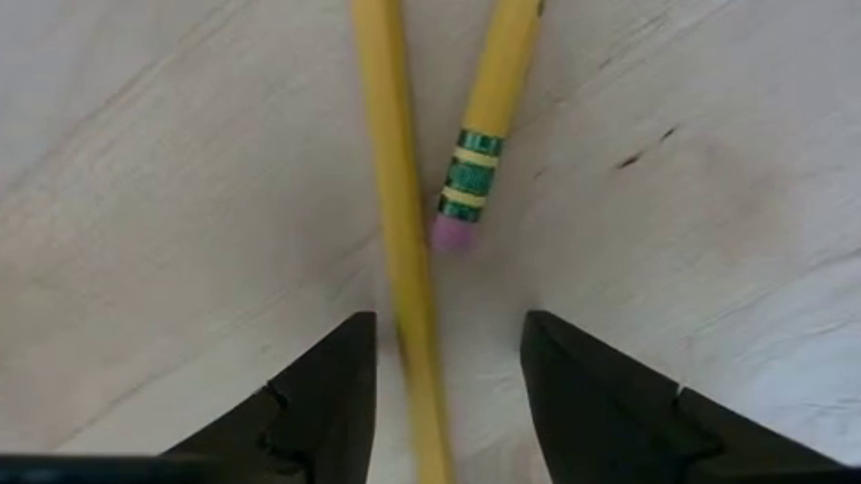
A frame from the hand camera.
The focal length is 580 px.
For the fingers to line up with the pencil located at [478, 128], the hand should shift 0.005 m to the right.
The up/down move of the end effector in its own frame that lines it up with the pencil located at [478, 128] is 0.040 m up.
